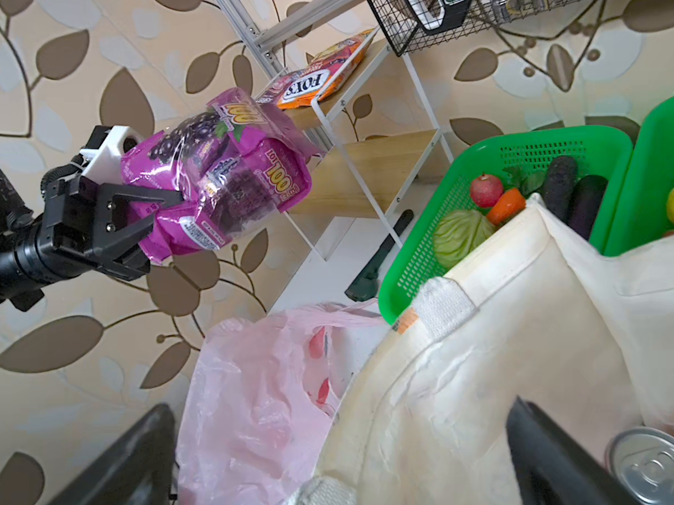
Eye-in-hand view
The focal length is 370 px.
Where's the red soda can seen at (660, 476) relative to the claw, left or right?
right

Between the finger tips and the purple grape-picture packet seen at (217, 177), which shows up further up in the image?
the purple grape-picture packet seen at (217, 177)

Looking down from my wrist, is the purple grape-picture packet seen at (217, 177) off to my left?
yes

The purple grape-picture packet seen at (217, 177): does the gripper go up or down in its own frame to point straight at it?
down

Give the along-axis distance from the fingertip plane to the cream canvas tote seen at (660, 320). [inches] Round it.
4

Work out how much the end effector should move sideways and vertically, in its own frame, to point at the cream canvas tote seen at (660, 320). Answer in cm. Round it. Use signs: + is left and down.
-19, 6

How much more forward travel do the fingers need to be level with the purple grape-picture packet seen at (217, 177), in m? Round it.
0.22

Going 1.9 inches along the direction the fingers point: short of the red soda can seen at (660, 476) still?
yes

